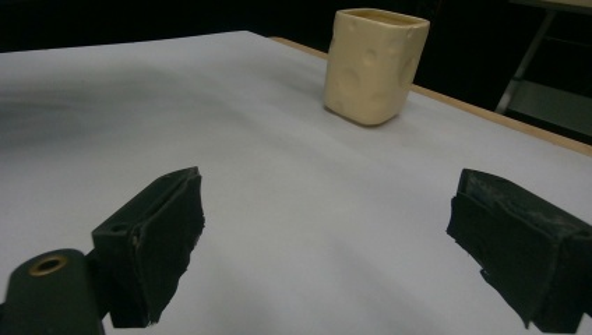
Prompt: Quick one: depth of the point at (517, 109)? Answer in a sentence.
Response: The point at (517, 109) sits 150.8 cm from the camera.

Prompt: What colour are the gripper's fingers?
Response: Black or very dark

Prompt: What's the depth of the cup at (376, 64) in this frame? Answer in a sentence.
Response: The scene depth at the cup at (376, 64) is 30.4 cm.

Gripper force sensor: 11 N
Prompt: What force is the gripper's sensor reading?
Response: 11 N

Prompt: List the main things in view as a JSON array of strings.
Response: ["cream cup-like container", "white tabletop", "two dark gripper fingers"]

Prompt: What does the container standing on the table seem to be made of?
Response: It looks like it is made of glazed ceramic.

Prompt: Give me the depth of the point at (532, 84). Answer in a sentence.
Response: The picture puts the point at (532, 84) at a depth of 142.6 cm.

